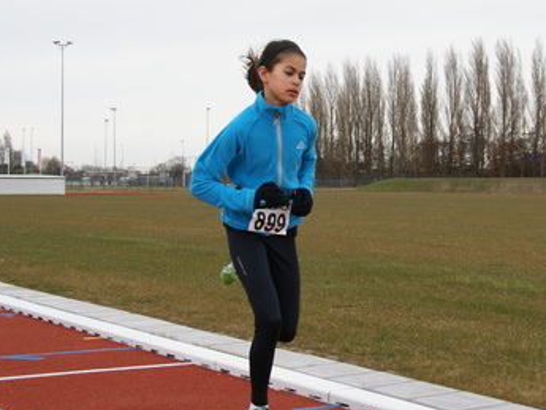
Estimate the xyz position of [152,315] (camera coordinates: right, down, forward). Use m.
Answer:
(-1.26, 1.16, 9.85)

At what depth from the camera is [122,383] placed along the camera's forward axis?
6.55 meters

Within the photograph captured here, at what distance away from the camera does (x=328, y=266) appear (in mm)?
14861

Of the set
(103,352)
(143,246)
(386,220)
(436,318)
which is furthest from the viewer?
(386,220)

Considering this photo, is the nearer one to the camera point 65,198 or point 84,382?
point 84,382

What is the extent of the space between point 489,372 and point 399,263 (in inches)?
342

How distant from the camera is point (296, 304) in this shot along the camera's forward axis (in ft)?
17.1

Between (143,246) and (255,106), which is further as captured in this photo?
(143,246)

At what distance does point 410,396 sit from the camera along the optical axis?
579 centimetres

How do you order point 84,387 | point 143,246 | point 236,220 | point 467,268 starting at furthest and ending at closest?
1. point 143,246
2. point 467,268
3. point 84,387
4. point 236,220

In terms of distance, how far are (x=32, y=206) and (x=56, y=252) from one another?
26.0m

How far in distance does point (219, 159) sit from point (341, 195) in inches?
2548

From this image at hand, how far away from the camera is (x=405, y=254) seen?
17.3m

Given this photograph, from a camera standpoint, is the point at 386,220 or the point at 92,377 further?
the point at 386,220

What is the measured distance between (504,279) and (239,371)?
23.5 ft

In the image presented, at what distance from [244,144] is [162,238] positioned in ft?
55.8

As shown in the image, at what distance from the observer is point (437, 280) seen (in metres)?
12.9

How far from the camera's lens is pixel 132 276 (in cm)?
1368

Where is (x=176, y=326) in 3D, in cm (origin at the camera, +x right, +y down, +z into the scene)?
(-90, 114, 876)

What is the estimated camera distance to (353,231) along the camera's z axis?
23854 mm

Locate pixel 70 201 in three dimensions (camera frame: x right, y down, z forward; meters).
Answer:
(-10.94, -0.18, 50.99)

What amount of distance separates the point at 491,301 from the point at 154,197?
5366cm

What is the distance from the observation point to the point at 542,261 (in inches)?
617
